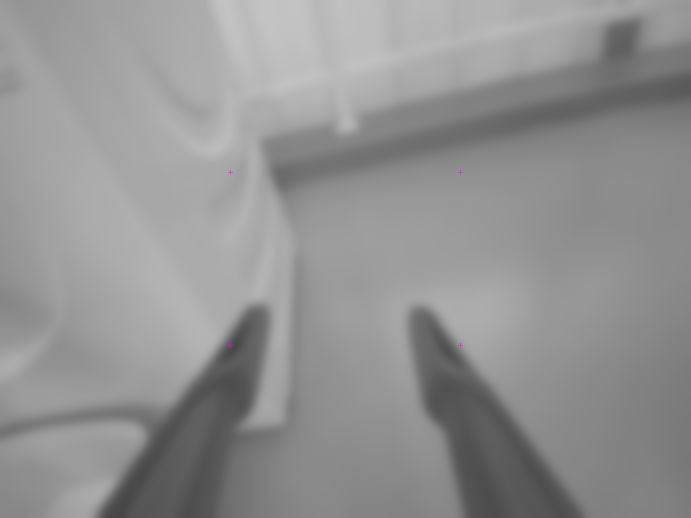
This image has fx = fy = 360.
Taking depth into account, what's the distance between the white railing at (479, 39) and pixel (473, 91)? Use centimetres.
The distance is about 16.6 cm.
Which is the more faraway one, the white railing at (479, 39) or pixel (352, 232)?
Probably the white railing at (479, 39).
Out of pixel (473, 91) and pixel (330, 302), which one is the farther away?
Pixel (473, 91) is more distant.
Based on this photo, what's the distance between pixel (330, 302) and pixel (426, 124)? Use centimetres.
~66.8 cm
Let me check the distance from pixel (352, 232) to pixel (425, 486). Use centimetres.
I get 56.3 cm.
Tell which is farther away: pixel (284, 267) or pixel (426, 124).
I think pixel (426, 124).
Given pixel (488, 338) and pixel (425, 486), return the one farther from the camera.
It's pixel (488, 338).
